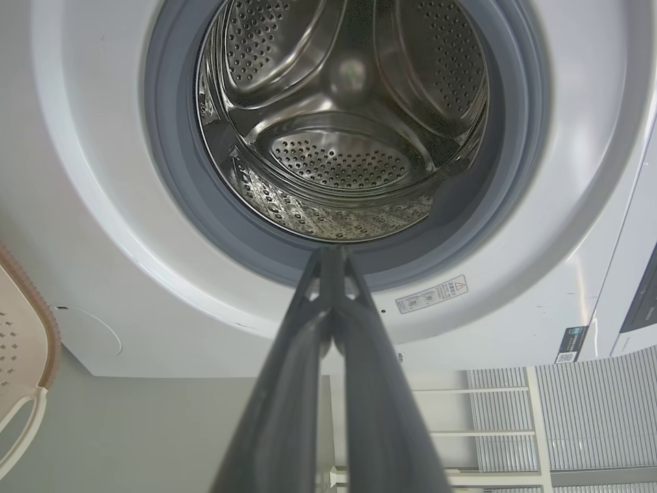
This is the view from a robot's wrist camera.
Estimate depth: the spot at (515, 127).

Around 26.1 cm.

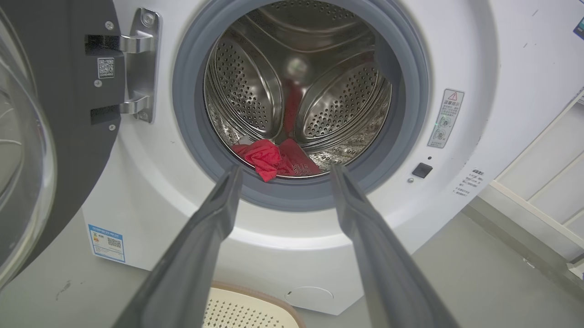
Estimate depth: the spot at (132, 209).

Around 38.4 cm.

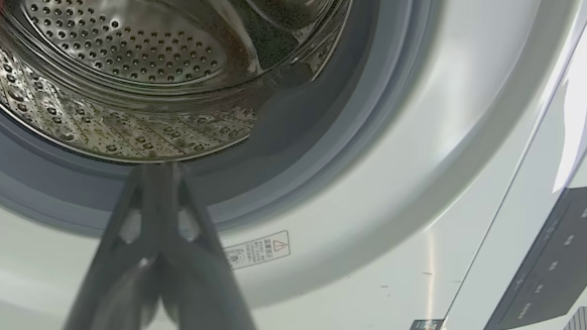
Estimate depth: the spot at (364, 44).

Around 30.9 cm.

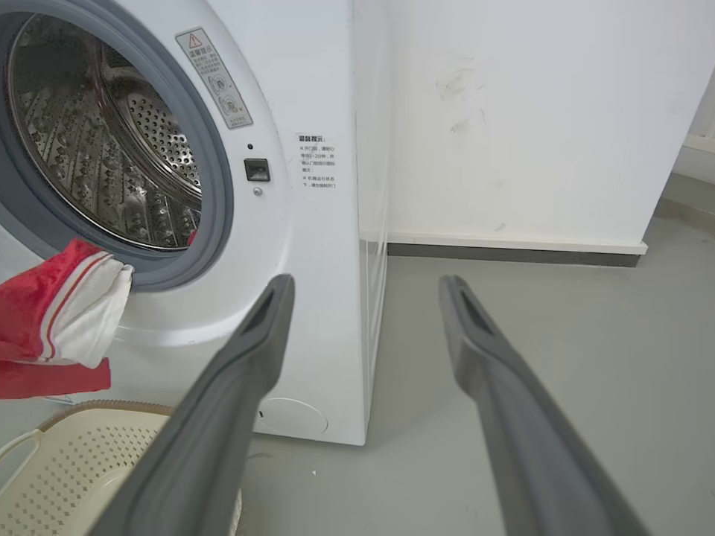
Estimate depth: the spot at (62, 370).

Around 39.6 cm.

